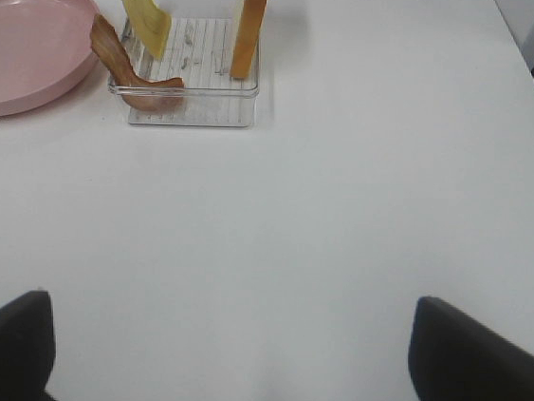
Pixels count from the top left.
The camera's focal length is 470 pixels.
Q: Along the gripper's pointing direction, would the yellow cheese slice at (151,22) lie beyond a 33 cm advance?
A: Yes.
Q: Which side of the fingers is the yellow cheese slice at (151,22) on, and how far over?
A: Left: 8.0 cm.
